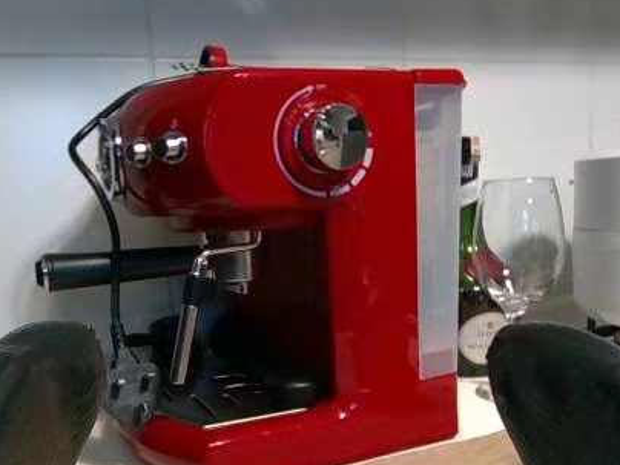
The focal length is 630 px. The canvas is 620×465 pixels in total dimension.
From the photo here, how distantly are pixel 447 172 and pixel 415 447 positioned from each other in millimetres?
205

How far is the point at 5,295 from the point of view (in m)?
0.53

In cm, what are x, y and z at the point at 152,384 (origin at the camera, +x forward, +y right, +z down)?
(42.3, -11.0, 10.7)

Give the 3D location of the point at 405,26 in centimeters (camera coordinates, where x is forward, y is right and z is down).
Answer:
(72.5, 10.4, -22.7)

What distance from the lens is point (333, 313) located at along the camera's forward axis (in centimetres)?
43.7

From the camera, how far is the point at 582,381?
0.08 metres

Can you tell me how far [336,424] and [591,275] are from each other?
0.35 m

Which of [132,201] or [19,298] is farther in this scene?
[19,298]

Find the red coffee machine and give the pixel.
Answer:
(289, 269)

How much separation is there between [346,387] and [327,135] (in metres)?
0.17

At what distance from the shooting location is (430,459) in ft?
1.44

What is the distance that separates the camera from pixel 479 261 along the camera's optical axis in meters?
0.62

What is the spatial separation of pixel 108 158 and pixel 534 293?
38.6cm

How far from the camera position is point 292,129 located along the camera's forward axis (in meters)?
0.40

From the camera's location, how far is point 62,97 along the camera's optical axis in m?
0.55

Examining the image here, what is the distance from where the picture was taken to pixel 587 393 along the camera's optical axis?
0.08 metres

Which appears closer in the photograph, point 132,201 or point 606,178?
point 132,201

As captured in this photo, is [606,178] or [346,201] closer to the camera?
[346,201]
